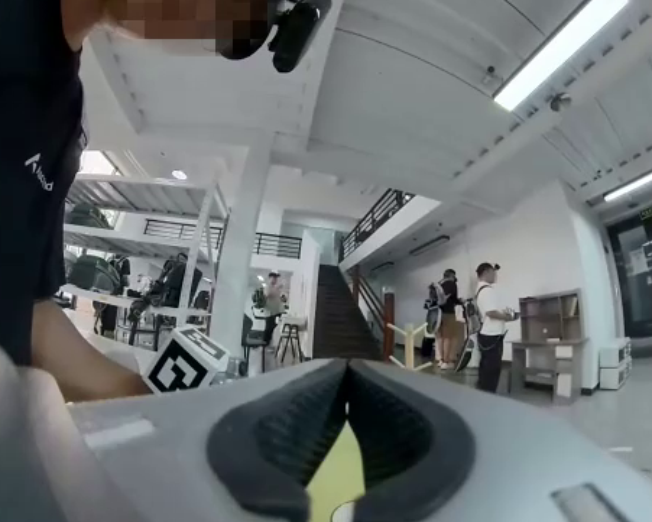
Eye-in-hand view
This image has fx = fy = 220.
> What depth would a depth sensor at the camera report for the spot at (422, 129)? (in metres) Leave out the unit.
2.0
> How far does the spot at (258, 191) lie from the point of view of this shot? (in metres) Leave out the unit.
2.1
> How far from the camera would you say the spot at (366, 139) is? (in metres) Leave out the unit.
2.3
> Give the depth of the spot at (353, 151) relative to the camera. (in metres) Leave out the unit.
2.5
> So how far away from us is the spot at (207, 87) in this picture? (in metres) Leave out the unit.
1.7
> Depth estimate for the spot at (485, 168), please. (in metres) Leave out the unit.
2.2
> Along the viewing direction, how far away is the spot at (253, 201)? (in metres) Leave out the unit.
2.1
